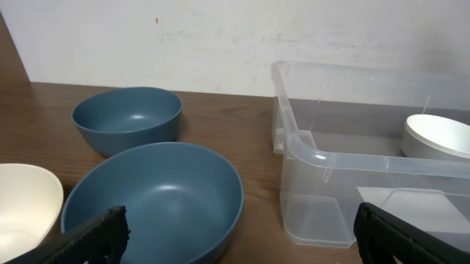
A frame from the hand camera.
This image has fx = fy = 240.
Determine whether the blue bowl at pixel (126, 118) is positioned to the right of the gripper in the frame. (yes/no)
No

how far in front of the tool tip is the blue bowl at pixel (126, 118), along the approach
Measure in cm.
35.6 cm

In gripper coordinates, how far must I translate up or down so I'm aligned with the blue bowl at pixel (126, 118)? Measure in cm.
Down: 10.7 cm

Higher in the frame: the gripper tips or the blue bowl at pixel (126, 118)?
The blue bowl at pixel (126, 118)

